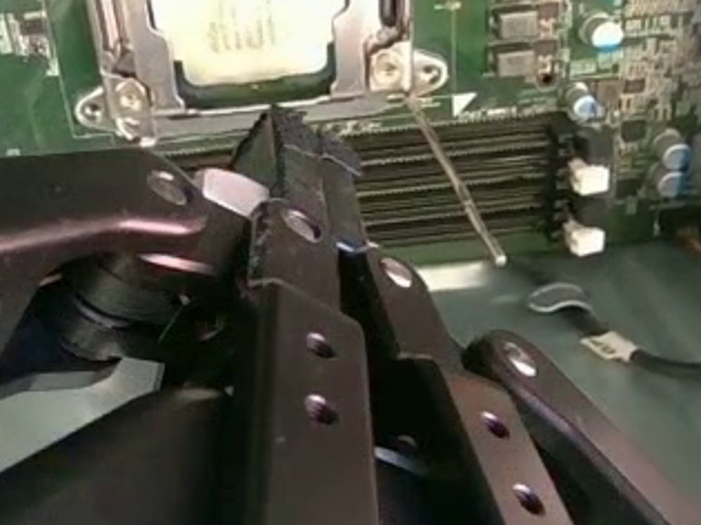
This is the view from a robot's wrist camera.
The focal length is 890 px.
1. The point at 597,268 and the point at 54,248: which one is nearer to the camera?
The point at 54,248
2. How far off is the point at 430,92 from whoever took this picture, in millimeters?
246 millimetres
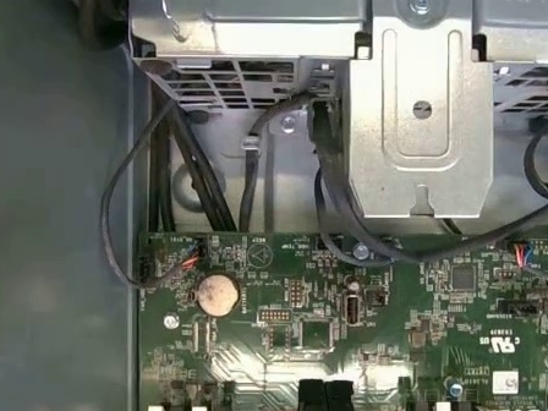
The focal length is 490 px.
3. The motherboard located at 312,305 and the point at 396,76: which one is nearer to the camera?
The point at 396,76
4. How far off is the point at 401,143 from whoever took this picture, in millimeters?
159 millimetres
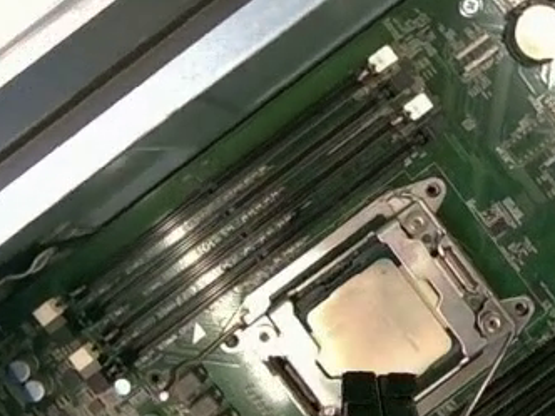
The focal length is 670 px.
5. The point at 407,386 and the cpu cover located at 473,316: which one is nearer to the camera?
The point at 407,386
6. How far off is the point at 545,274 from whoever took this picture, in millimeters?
244 millimetres
